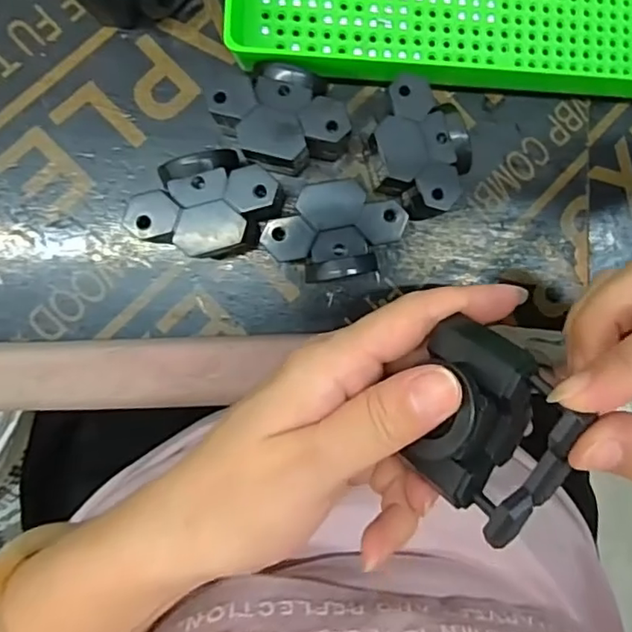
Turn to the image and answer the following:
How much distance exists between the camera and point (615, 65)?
24.8 cm

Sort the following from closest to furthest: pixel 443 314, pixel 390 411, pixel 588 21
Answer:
pixel 390 411 < pixel 443 314 < pixel 588 21

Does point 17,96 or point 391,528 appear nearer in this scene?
point 391,528

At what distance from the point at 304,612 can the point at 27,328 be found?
0.168 metres

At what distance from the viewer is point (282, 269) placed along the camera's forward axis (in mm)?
272

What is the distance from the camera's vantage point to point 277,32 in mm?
248

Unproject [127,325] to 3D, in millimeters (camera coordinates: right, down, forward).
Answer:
(-82, 2, 275)

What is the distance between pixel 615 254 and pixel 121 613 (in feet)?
0.832

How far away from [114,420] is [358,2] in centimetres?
33.5

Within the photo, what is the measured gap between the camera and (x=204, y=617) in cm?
26.6

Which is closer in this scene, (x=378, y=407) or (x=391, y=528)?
(x=378, y=407)

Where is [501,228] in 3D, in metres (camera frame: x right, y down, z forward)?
(0.091, -0.043, 0.269)

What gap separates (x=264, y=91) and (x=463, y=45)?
9.9 centimetres

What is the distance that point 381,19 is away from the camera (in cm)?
24.6

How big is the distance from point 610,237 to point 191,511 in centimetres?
22.1

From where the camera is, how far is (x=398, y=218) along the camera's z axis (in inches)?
8.98

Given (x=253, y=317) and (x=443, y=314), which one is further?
(x=253, y=317)

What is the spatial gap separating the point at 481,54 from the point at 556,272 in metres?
0.113

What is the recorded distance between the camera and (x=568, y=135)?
26.3cm

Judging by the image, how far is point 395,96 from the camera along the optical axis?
0.731 feet

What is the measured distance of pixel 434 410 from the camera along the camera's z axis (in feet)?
0.628

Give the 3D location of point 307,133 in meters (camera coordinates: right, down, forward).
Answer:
(-0.003, -0.073, 0.224)

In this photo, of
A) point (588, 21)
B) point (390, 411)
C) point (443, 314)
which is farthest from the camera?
point (588, 21)
